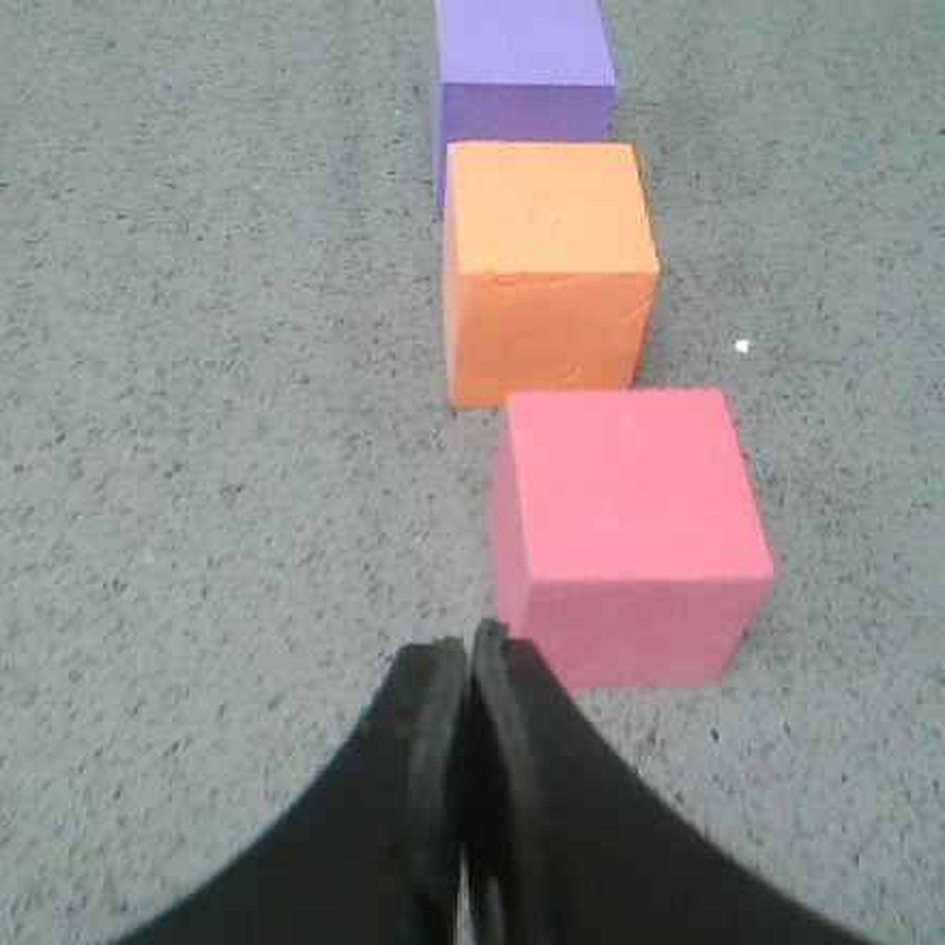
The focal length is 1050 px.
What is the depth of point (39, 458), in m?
0.332
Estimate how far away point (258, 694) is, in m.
0.290
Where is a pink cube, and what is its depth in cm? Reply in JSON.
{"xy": [632, 568], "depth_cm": 25.0}
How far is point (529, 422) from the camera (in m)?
0.276
